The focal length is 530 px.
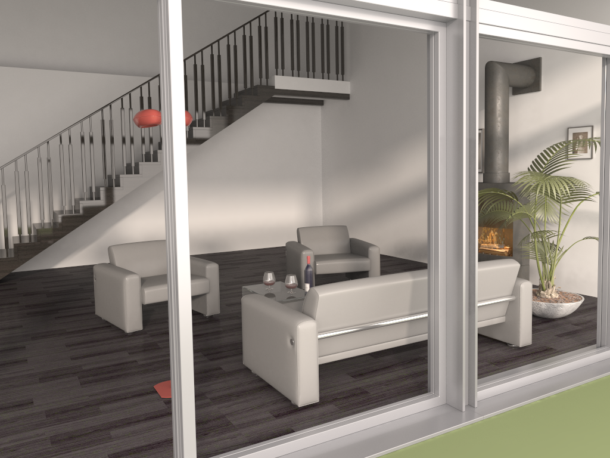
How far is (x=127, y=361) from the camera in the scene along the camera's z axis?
399 centimetres

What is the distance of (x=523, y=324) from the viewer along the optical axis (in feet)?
13.2

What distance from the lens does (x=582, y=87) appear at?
18.7 feet

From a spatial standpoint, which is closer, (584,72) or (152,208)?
(584,72)

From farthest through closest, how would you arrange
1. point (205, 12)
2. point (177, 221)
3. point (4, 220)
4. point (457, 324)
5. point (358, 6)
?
point (205, 12) → point (4, 220) → point (457, 324) → point (358, 6) → point (177, 221)

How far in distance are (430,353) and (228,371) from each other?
1454 mm

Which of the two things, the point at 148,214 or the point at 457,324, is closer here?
the point at 457,324

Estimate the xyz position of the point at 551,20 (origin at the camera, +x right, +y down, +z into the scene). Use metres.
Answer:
(1.54, -1.17, 3.29)

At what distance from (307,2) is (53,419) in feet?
8.85

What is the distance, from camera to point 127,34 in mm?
9420

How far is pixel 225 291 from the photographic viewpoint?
20.6 feet

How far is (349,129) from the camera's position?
31.2ft

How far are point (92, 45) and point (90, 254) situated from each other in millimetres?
3648

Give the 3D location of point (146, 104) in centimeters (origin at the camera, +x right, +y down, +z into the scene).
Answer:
(-260, -171, 867)

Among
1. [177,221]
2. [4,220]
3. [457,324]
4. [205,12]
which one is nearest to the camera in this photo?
[177,221]

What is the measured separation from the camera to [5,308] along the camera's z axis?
18.6ft

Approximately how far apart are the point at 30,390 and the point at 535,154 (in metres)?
5.62

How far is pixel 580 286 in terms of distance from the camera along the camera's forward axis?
19.1 ft

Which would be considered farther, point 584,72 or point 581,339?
point 584,72

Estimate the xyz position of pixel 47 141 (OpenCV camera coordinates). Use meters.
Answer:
(-3.45, -0.90, 7.07)

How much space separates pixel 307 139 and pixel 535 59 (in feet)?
16.0

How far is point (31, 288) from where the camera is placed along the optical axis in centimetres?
663

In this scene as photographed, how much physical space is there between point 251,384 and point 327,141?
7.17 metres
